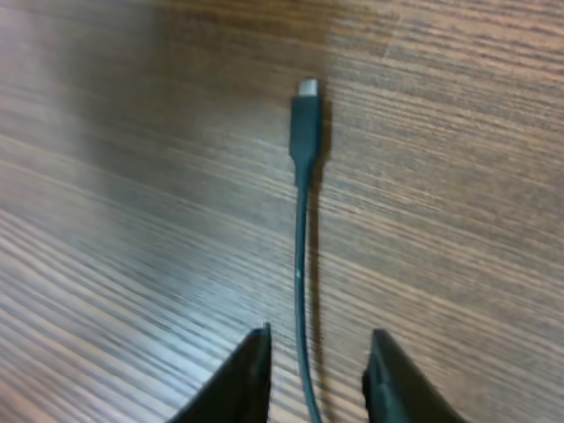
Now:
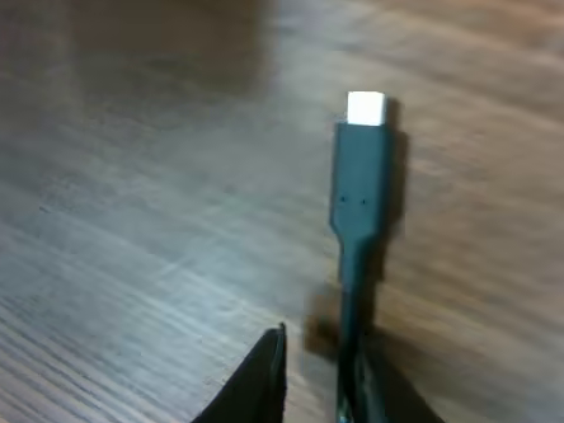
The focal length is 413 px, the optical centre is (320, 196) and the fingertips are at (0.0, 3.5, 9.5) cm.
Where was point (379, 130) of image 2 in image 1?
[315, 99]
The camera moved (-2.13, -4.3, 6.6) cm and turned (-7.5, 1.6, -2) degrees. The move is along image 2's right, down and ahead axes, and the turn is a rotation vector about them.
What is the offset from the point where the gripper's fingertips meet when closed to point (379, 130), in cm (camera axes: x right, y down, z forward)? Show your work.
Same point in image 1: (315, 99)
Lens distortion: small
With the camera's turn undone = (315, 99) rotated by (7.5, -1.6, 2) degrees = (308, 39)
Disparity in y = 39 - 130 = -91 px
Pixels from centre = 39 - 196 = -157 px
Depth = (focal length · move down - pixels from centre · move ahead) / disparity = (413 · (-4.3) - (-157) · 6.6) / (-91) = (-1775.9 - (-1036.2)) / (-91) = -739.7 / (-91) = 8.1 cm
Right of the camera = (x - centre x) · depth / focal length = (379 - 320) · 8.1 / 413 = 1.2 cm
Down from the camera = (y - centre y) · depth / focal length = (130 - 196) · 8.1 / 413 = -1.3 cm
Offset = (right, down, depth) - fingertips = (1.2, -1.3, 8.1) - (0.0, 3.5, 9.5) = (1.2, -4.8, -1.4) cm
Is that point where the fingertips would close? no
